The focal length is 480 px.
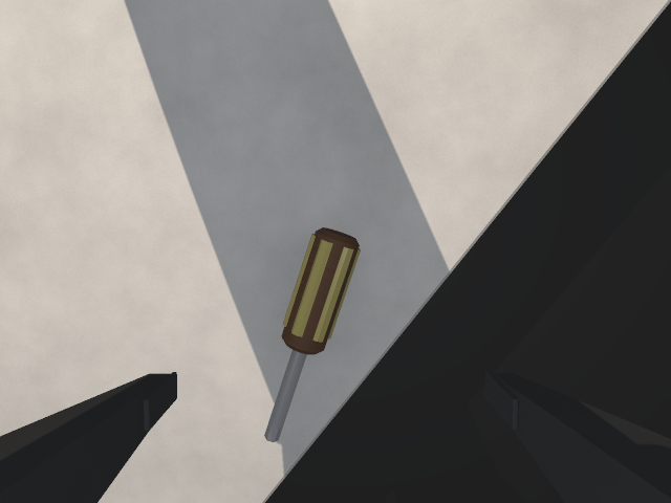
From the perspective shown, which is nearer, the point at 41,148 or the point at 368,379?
the point at 41,148

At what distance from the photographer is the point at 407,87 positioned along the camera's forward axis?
0.888 feet

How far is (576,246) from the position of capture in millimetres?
1166

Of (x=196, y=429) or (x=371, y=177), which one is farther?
(x=196, y=429)

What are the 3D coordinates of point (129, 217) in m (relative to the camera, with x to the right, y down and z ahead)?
(-0.123, -0.020, 0.287)

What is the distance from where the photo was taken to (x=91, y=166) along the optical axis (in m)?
0.283

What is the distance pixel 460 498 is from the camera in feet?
4.141

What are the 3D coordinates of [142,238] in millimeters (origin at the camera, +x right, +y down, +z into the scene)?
(-116, -8, 288)

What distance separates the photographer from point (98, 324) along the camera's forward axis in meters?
0.296

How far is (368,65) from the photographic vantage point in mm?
270

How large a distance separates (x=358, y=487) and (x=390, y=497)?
0.294ft

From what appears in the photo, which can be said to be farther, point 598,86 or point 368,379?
point 368,379

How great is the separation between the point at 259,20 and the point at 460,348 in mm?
1074

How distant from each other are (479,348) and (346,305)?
3.309 feet

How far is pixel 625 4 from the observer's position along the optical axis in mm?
261

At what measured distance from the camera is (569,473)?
10.8 centimetres

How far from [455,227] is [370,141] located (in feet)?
0.230
